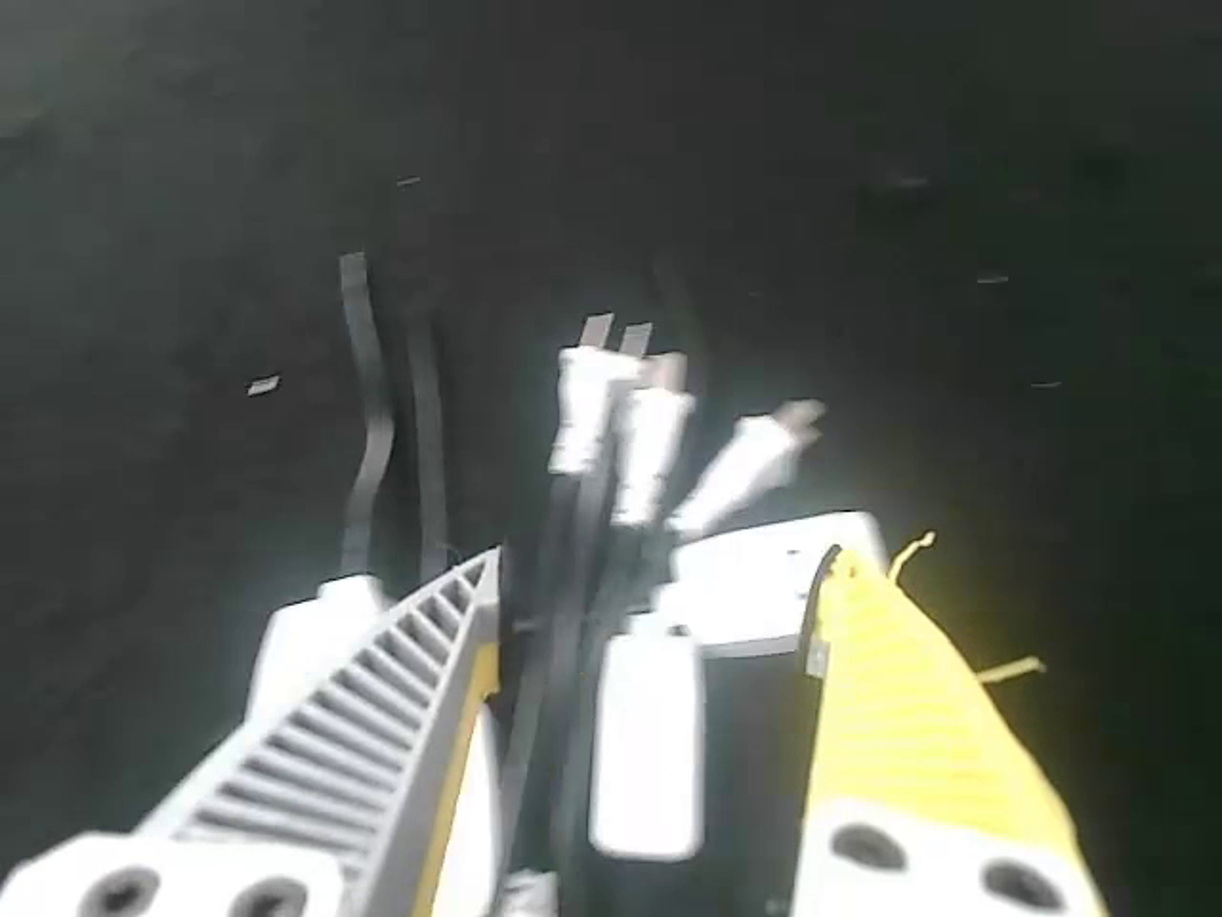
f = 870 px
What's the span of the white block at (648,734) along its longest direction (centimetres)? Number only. 5.6
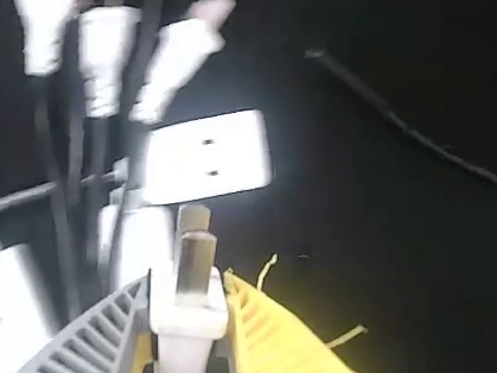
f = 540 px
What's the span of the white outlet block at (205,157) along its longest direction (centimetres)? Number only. 5.2
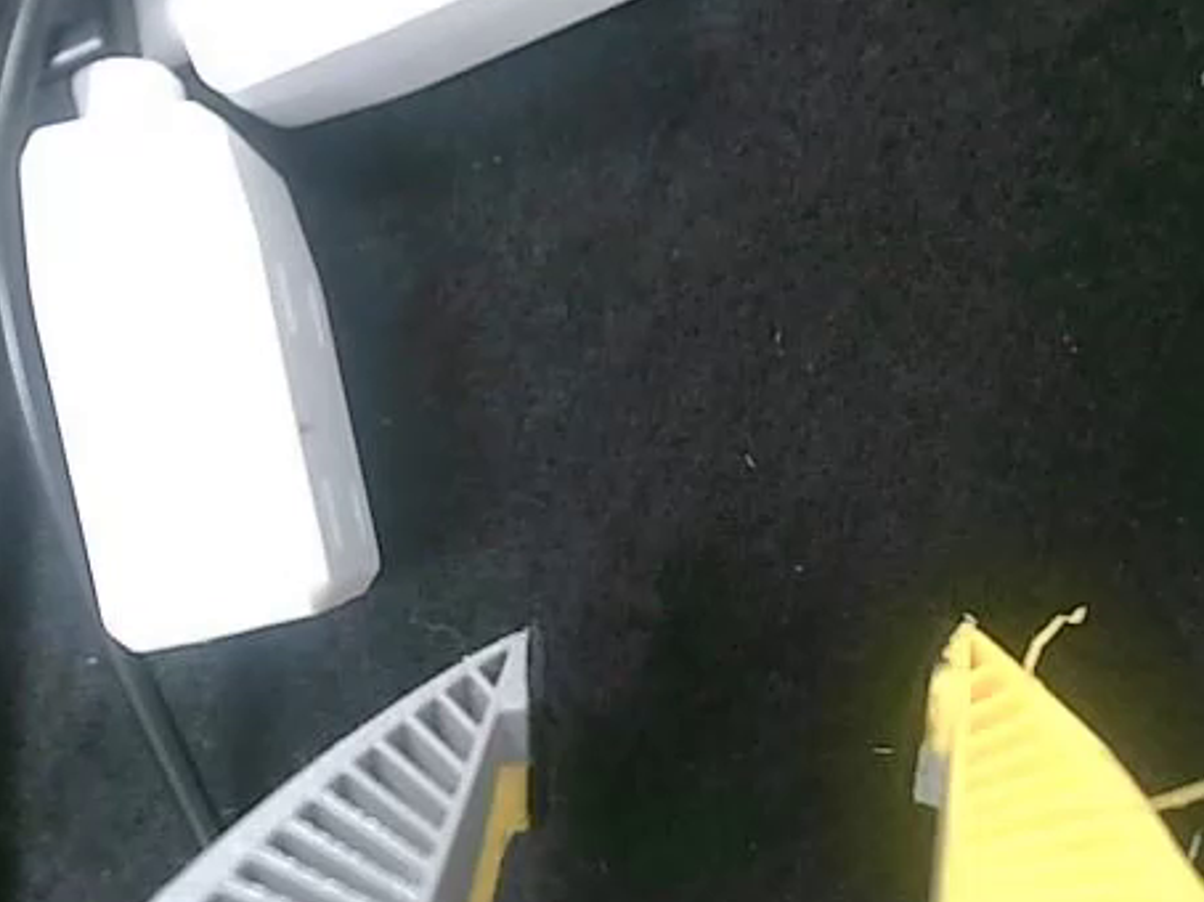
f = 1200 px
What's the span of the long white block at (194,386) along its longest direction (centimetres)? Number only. 5.8
